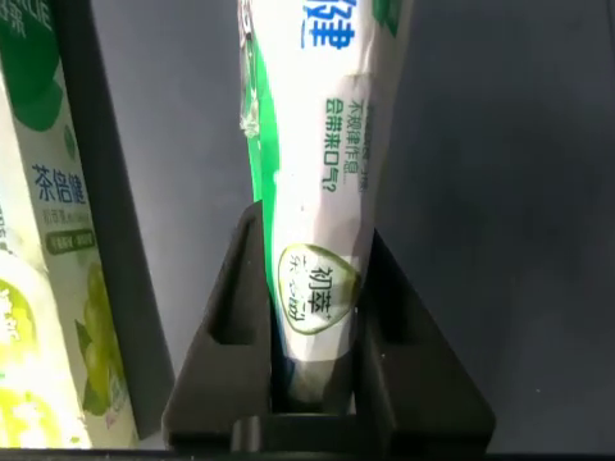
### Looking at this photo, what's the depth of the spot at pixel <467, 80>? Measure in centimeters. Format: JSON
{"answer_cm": 18.2}

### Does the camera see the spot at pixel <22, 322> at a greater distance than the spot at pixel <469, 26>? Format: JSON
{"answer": false}

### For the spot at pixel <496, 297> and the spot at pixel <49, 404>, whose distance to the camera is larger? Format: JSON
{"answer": "spot at pixel <496, 297>"}

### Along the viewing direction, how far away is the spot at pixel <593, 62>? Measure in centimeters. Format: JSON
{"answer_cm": 19.2}

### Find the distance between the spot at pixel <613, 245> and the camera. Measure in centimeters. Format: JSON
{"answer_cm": 20.3}

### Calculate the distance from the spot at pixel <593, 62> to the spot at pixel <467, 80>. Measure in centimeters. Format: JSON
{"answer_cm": 5.9}

